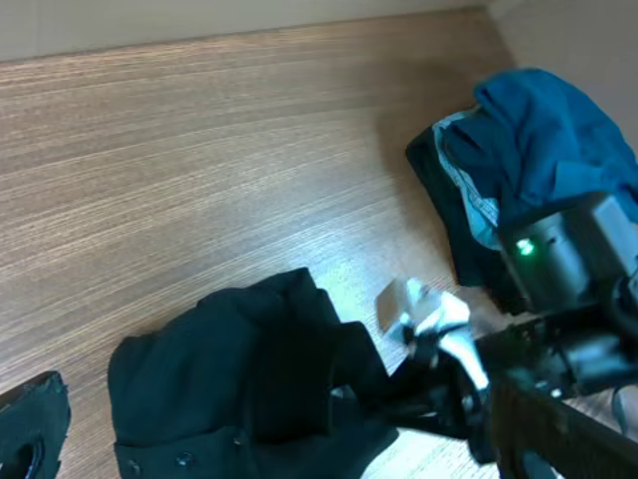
Lining the jaws up with the black garment @ (230, 411) requires a translation of 1.5 inches to the left and 7.9 inches down.
Measured along the approach axis, the fingertips are short of the black garment @ (230, 411) by 6.9 inches.
